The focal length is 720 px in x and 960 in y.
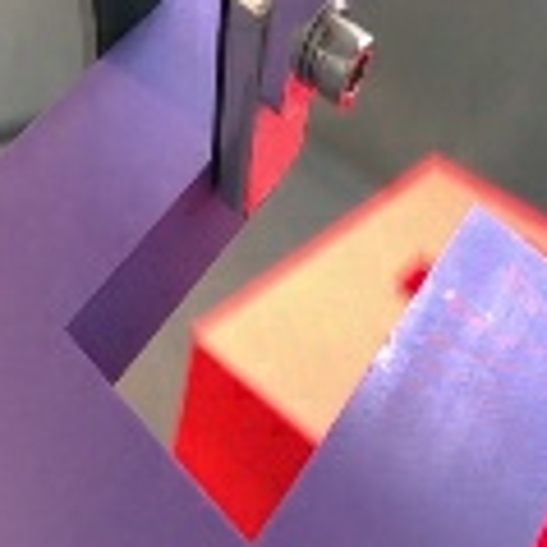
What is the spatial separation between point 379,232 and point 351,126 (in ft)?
0.634

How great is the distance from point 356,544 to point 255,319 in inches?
6.73

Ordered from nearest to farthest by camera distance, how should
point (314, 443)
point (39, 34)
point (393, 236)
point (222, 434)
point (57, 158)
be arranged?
point (57, 158)
point (314, 443)
point (222, 434)
point (393, 236)
point (39, 34)

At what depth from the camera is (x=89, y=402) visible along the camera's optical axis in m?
0.106

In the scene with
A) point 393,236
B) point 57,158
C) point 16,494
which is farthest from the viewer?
point 393,236

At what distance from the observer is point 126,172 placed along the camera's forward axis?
0.125 metres

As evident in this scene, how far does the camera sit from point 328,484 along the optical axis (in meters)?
0.106

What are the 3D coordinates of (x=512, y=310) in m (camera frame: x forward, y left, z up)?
(0.122, -0.037, -0.004)

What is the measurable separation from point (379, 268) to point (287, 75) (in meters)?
0.220

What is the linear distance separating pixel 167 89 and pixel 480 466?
72 millimetres

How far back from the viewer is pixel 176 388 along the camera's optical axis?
31.9cm

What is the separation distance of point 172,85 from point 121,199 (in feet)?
0.074

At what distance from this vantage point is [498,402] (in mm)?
115

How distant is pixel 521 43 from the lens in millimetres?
481

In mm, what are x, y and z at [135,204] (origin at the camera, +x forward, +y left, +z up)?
(123, 24, 9)

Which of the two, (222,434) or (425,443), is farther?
(222,434)

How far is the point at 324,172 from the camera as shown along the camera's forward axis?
0.528 metres

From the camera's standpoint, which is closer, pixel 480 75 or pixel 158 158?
pixel 158 158

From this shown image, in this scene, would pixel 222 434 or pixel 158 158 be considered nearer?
pixel 158 158

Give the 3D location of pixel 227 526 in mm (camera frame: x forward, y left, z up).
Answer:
(101, 7, -27)

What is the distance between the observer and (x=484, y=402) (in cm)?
11.4

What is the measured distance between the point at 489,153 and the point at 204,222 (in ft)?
1.290

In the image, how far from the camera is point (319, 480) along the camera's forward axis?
0.106m
